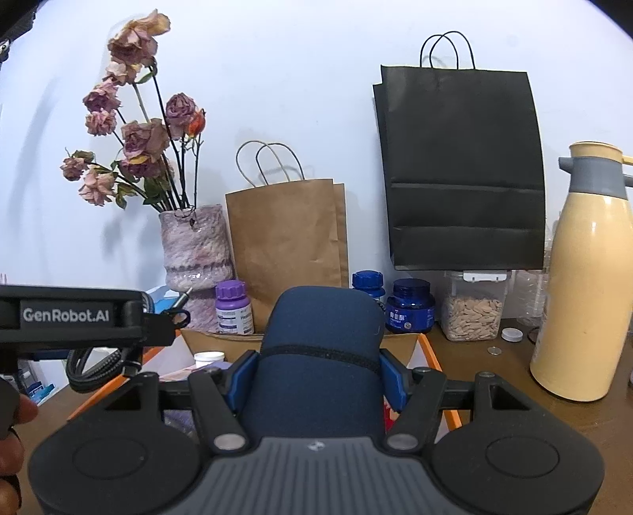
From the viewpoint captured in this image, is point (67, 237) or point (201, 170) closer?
point (201, 170)

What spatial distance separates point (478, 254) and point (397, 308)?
0.162 metres

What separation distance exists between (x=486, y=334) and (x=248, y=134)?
573 mm

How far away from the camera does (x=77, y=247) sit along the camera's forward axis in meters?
0.687

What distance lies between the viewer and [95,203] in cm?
38.6

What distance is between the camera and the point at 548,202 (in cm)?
43.4

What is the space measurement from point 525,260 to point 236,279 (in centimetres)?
51.4

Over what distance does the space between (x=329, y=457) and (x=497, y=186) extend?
445 mm

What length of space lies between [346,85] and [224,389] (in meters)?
0.553

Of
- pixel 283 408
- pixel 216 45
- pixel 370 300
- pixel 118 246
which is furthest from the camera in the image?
pixel 118 246

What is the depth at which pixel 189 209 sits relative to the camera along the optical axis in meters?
0.452

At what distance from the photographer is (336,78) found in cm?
45.3

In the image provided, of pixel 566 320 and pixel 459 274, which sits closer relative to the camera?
pixel 566 320

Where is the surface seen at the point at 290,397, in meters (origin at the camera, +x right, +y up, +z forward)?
(-0.010, -0.042, 0.106)

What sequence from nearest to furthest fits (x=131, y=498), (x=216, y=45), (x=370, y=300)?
(x=131, y=498) → (x=370, y=300) → (x=216, y=45)

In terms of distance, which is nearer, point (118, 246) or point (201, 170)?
point (201, 170)

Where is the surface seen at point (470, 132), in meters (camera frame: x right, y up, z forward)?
(0.227, 0.229, 0.350)

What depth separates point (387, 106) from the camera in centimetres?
37.1

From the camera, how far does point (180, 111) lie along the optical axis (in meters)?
0.336

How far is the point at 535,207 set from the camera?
347 millimetres

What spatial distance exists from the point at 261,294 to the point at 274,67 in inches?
17.98

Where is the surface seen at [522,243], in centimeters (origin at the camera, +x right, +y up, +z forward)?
(31.4, 6.6, 36.6)

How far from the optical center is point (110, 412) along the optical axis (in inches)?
2.21
